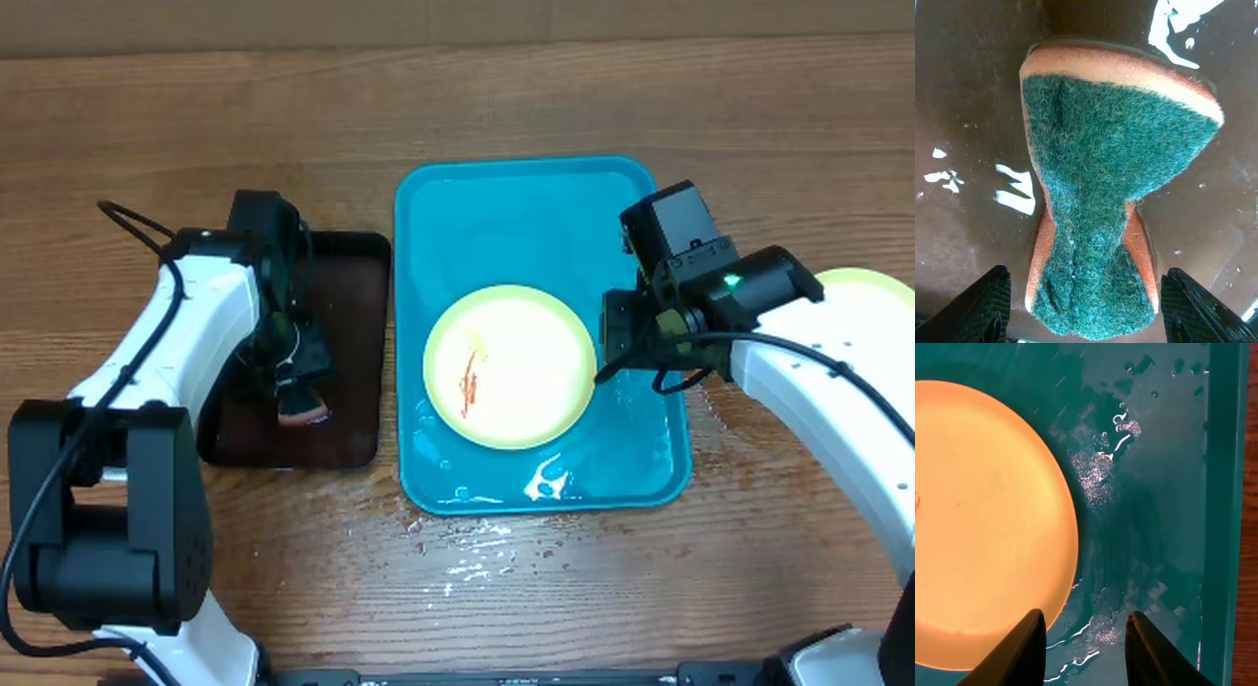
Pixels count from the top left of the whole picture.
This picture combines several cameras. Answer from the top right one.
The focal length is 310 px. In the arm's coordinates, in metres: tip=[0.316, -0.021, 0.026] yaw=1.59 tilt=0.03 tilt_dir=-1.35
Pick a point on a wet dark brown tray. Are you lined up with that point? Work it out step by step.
Wet dark brown tray: pixel (944, 229)
Spot straight below the gripper: (1085, 270)
Error right in the picture ≈ -0.058 m
Error up in the picture ≈ -0.005 m (measured parallel to the ground, though from here the point appears above the landing spot)
Picture right, in the arm's axes = (cos(yaw), sin(yaw)) = (cos(1.59), sin(1.59)) = (-0.019, 1.000)
Picture up, in the arm's axes = (-sin(yaw), cos(yaw)) = (-1.000, -0.019)
Move = error right × picture right + error up × picture up = -0.058 × (-0.019, 1.000) + (-0.005) × (-1.000, -0.019) = (0.006, -0.058) m
New position = tip + move = (0.316, -0.021) + (0.006, -0.058) = (0.322, -0.079) m
Length of the move = √(0.006² + (-0.058)²) = 0.058 m
Lined up (within 0.02 m)? 0.058 ≥ 0.02, so no
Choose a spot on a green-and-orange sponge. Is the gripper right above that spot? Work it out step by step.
Green-and-orange sponge: pixel (1106, 191)
Spot straight below the gripper: (1085, 270)
Error right in the picture ≈ 0.006 m
Error up in the picture ≈ 0.028 m
Picture right, in the arm's axes = (cos(yaw), sin(yaw)) = (cos(1.59), sin(1.59)) = (-0.019, 1.000)
Picture up, in the arm's axes = (-sin(yaw), cos(yaw)) = (-1.000, -0.019)
Move = error right × picture right + error up × picture up = 0.006 × (-0.019, 1.000) + 0.028 × (-1.000, -0.019) = (-0.028, 0.005) m
New position = tip + move = (0.316, -0.021) + (-0.028, 0.005) = (0.288, -0.016) m
Length of the move = √((-0.028)² + 0.005²) = 0.028 m
Lined up (within 0.02 m)? 0.028 ≥ 0.02, so no
